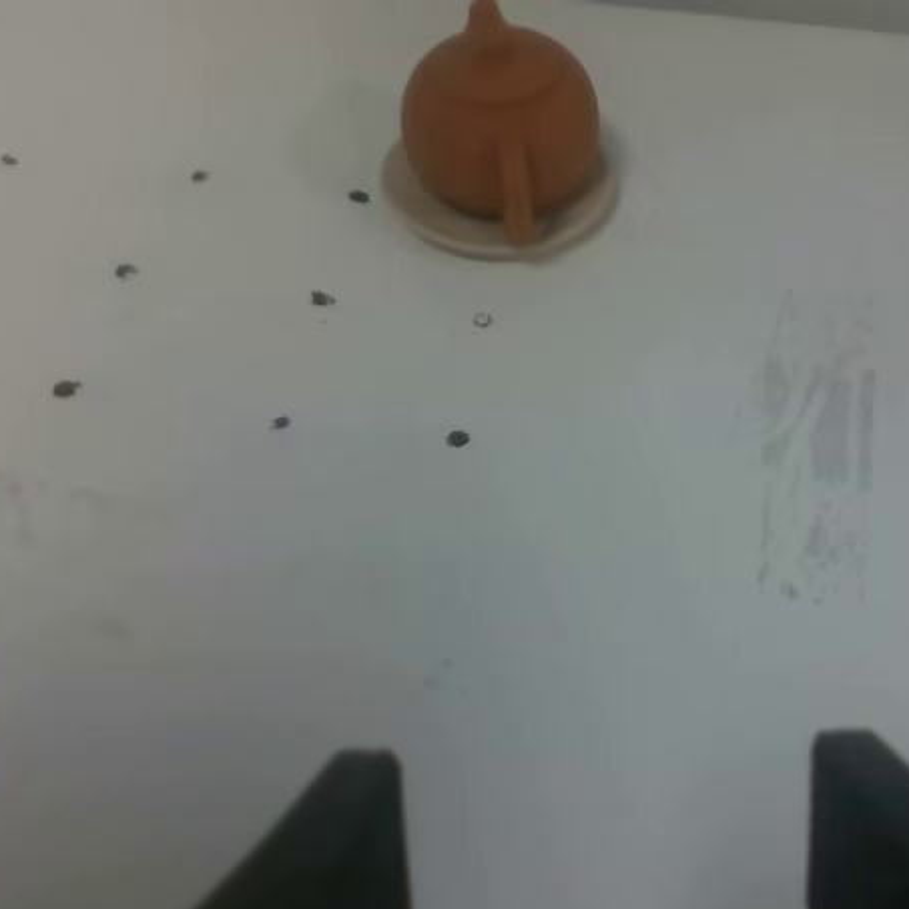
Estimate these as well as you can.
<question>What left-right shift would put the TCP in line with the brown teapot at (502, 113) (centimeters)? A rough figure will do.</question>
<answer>left 1</answer>
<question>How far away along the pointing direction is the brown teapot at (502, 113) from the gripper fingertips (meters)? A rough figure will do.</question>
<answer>0.43</answer>
